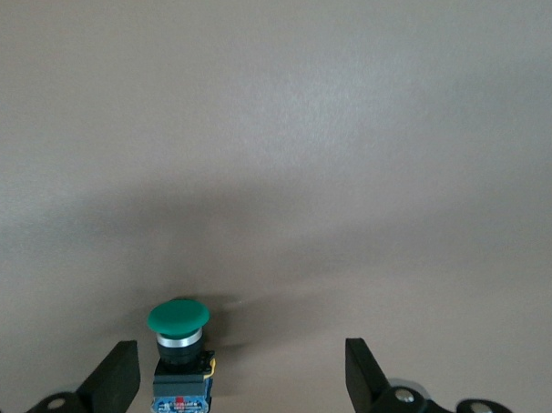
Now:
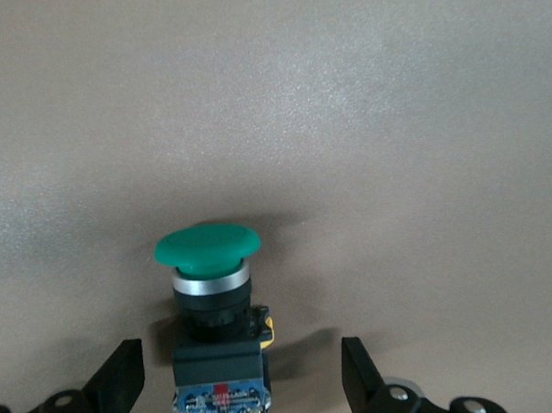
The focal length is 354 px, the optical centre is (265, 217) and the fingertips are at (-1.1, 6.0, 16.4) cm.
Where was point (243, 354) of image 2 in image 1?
[193, 382]
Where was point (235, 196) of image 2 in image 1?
[200, 280]
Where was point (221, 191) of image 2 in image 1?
[191, 276]
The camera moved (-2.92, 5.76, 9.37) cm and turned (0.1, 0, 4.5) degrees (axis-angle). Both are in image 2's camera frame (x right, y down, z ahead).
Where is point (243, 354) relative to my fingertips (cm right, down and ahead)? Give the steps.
Match in image 1: (193, 382)
Lens distortion: small
Without the rotation = (193, 382) rotated by (-0.1, 0, -4.5) degrees = (206, 388)
Parallax in x = 206 - 243 = -37 px
Pixels from centre = 206 - 265 = -59 px
Depth = (focal length * move right - pixels from centre * move ahead) / parallax = (354 * (-2.92) - (-59) * 9.37) / (-37) = (-1033.68 - (-552.83)) / (-37) = -480.85 / (-37) = 13.0 cm
Right of the camera = (x - centre x) * depth / focal length = (243 - 265) * 13.0 / 354 = -0.8 cm
Down from the camera = (y - centre y) * depth / focal length = (354 - 217) * 13.0 / 354 = 5.0 cm
From the fingertips = (right, down, depth) - fingertips = (-0.8, 5.0, 13.0) - (-1.1, 6.0, 16.4) = (0.3, -1.0, -3.4) cm
Between the fingers? maybe
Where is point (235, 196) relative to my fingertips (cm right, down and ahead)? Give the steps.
Match in image 1: (200, 280)
Lens distortion: small
Without the rotation = (200, 280) rotated by (-0.1, 0, -4.5) degrees = (205, 286)
Parallax in y = 286 - 196 = 90 px
Pixels from centre = 286 - 217 = 69 px
Depth = (focal length * move down - pixels from centre * move ahead) / parallax = (354 * 5.76 - 69 * 9.37) / 90 = (2039.04 - 646.53) / 90 = 1392.51 / 90 = 15.5 cm
Right of the camera = (x - centre x) * depth / focal length = (235 - 265) * 15.5 / 354 = -1.3 cm
Down from the camera = (y - centre y) * depth / focal length = (196 - 217) * 15.5 / 354 = -0.9 cm
From the fingertips = (right, down, depth) - fingertips = (-1.3, -0.9, 15.5) - (-1.1, 6.0, 16.4) = (-0.2, -6.9, -0.9) cm
Between the fingers? no
